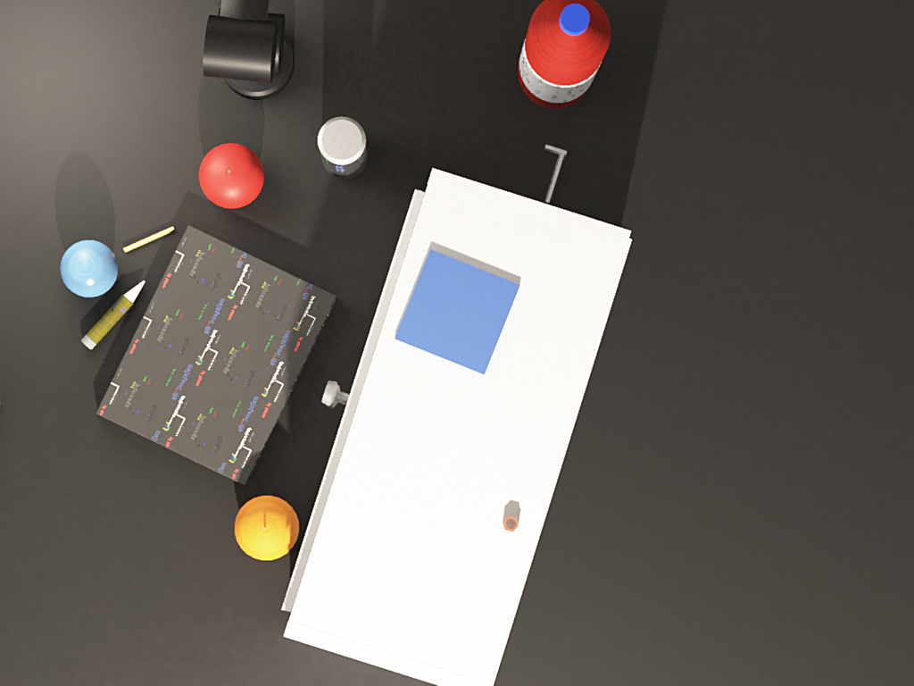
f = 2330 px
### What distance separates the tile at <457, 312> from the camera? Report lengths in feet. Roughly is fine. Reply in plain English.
In camera coordinates, the tile at <457, 312> has a depth of 8 ft.

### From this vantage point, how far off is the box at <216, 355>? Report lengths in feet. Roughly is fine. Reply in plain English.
Relative to the camera, the box at <216, 355> sits at a depth of 9 ft.

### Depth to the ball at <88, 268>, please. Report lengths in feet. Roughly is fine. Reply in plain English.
Looking through the camera, the ball at <88, 268> is about 9 ft away.

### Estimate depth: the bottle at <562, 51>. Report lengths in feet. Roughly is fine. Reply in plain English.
From the viewpoint of this photo, the bottle at <562, 51> is 8 ft away.

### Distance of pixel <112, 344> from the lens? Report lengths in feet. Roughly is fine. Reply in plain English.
Measured from the camera, pixel <112, 344> is 9 ft away.

